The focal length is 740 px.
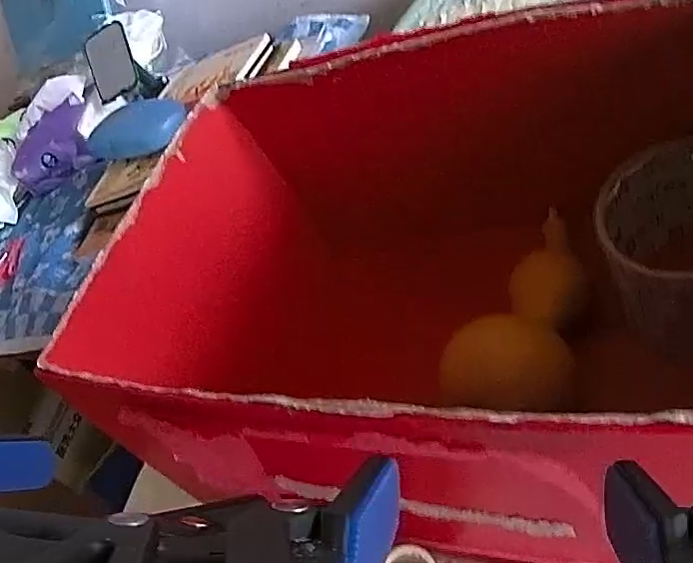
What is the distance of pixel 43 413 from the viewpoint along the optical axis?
136.7 centimetres

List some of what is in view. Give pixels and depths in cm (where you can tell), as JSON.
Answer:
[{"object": "orange gourd", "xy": [512, 341], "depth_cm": 28.6}, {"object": "open red cardboard box", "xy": [504, 470], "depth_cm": 19.9}, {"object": "woven round basket", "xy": [689, 251]}]

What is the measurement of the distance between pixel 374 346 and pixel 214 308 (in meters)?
0.09

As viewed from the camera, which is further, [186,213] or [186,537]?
[186,213]

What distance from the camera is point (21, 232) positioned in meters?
0.90

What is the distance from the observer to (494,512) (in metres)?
0.23

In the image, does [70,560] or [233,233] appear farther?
[233,233]

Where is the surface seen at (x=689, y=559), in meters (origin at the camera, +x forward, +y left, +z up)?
(0.084, -0.043, -0.036)

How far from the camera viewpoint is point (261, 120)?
41.2 cm

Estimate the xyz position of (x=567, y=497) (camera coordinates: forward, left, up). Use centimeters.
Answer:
(20.0, -6.2, -6.2)

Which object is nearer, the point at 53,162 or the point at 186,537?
the point at 186,537

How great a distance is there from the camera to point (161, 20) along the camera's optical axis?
0.92 metres

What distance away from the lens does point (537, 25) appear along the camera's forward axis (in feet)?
0.97

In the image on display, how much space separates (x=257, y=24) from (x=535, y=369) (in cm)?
76.1

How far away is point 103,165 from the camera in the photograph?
0.86m

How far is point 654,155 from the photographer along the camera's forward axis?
0.31 m

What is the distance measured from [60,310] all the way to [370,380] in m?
0.40

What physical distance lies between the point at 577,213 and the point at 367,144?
0.12 meters
